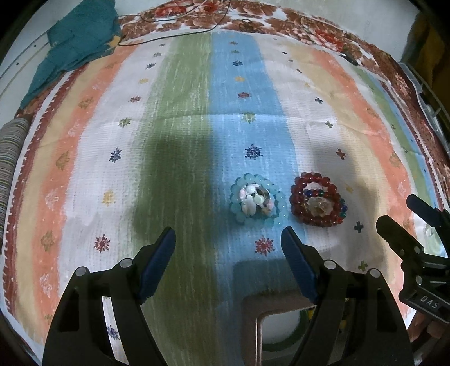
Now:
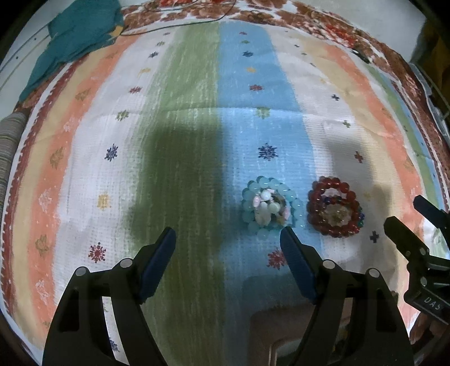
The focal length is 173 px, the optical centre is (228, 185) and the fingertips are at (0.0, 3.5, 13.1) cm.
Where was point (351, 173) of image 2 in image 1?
[333, 168]
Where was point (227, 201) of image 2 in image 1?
[217, 195]
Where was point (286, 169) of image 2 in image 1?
[270, 166]
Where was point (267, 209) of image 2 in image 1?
[253, 201]
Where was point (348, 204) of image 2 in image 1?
[330, 196]
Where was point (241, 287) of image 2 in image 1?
[232, 272]
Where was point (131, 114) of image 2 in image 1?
[132, 121]
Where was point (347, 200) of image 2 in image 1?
[328, 192]
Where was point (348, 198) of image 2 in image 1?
[329, 191]
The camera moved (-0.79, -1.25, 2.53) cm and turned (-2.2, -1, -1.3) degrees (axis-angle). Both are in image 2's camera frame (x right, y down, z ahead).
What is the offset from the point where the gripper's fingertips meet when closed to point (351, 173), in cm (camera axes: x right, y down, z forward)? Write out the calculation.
Match in image 1: (333, 168)
Lens distortion: too large to triangulate
Depth ≈ 18.6 cm
Right of the camera ≈ 16.3 cm
Down from the camera ≈ -1.6 cm
From the fingertips = (right, down, depth) - fingertips = (16.3, -1.6, 18.6) - (0.0, 3.5, 13.1) = (16.3, -5.1, 5.5) cm
Between the fingers? no
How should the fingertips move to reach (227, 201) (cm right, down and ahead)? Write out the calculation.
Match in image 1: (217, 195)
Lens distortion: small
With the camera's turn undone = (217, 195) rotated by (2.2, 1, 1.3) degrees = (220, 188)
Disparity in y = 188 - 201 = -13 px
Pixels from centre = 188 - 185 = 3 px
Depth = (focal length · move down - pixels from centre · move ahead) / disparity = (173 · (-1.25) - 3 · 2.53) / (-13) = (-216.25 - 7.59) / (-13) = -223.84 / (-13) = 17.2 cm
Right of the camera = (x - centre x) · depth / focal length = (227 - 228) · 17.2 / 173 = -0.1 cm
Down from the camera = (y - centre y) · depth / focal length = (201 - 185) · 17.2 / 173 = 1.6 cm
From the fingertips = (right, down, depth) - fingertips = (-0.1, 1.6, 17.2) - (0.0, 3.5, 13.1) = (-0.1, -1.9, 4.1) cm
Between the fingers? no
